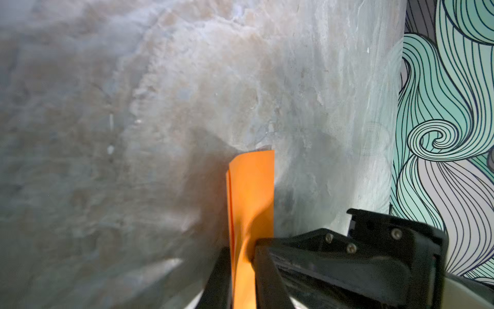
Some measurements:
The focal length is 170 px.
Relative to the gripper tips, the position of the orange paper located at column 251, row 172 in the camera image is higher.
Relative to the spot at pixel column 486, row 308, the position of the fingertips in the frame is higher.
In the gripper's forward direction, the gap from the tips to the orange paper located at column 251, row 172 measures 27 mm.
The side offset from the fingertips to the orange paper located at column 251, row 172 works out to 4 mm to the right.
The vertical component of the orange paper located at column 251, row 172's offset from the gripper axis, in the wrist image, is 34 mm up.
